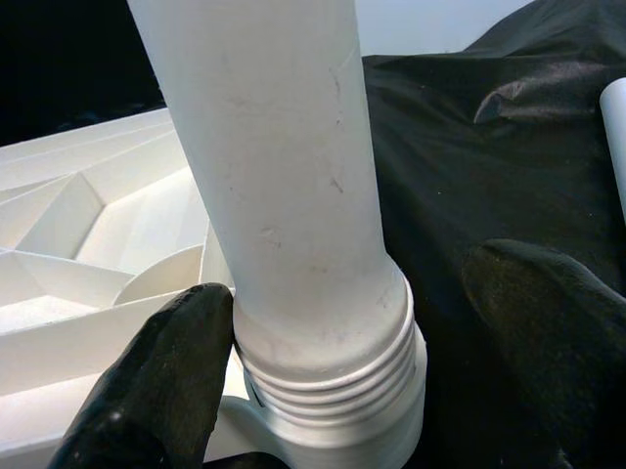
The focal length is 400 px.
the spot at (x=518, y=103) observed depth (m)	0.315
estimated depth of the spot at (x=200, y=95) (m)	0.063
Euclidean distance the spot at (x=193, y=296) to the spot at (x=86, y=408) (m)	0.030
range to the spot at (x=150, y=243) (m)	0.241
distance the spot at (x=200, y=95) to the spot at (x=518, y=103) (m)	0.320
